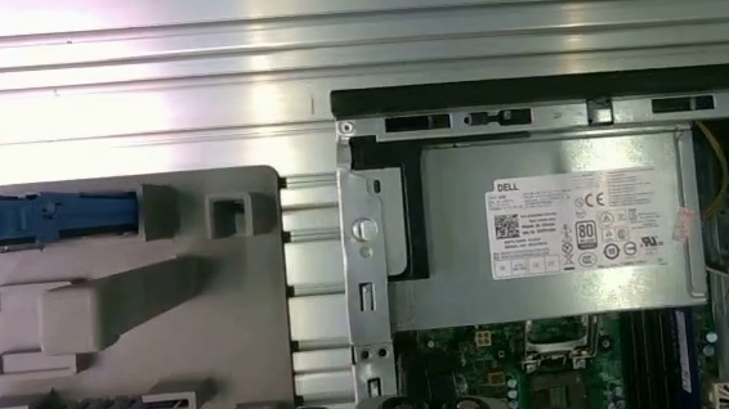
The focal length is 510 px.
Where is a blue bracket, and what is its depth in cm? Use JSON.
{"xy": [40, 219], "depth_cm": 23.3}
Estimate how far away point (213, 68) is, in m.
0.377
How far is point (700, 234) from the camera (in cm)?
22.0
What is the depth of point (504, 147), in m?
0.219
